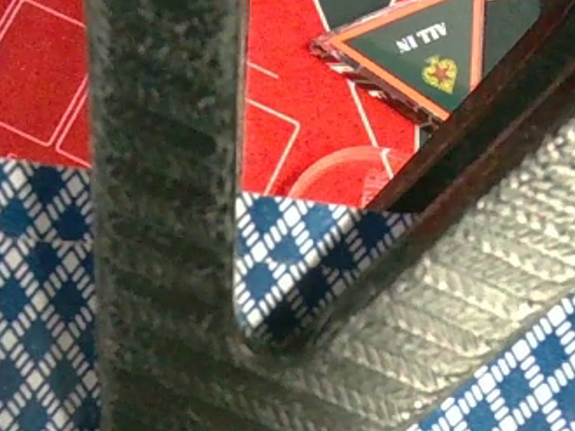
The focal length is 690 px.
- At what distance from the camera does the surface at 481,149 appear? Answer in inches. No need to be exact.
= 3
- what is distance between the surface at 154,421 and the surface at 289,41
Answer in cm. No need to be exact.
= 22
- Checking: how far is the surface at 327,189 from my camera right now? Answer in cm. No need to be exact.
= 23
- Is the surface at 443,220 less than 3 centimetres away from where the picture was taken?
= No.
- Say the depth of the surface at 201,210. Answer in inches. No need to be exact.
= 2
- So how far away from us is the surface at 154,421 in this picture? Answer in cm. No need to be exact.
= 5
